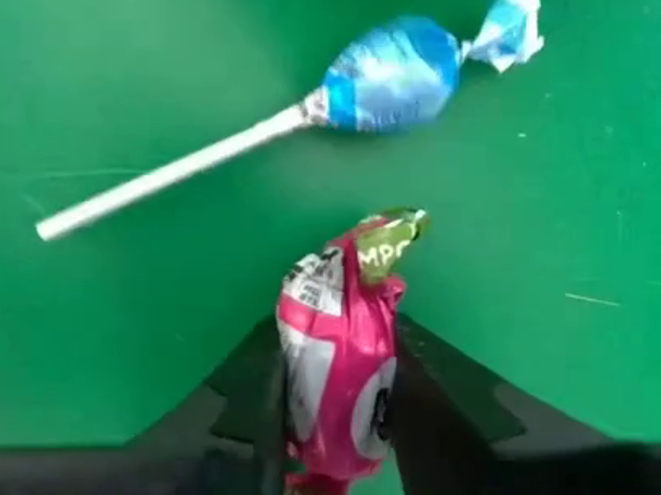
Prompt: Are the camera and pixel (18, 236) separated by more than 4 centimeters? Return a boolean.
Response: true

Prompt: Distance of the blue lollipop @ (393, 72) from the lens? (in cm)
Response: 9.2 centimeters

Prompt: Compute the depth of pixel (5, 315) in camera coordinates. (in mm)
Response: 94 millimeters

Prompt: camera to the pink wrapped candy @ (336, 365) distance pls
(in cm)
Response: 8.6 centimeters

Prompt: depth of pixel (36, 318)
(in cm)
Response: 9.5 centimeters

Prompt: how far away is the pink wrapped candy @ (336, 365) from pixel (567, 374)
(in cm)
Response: 6.3 centimeters

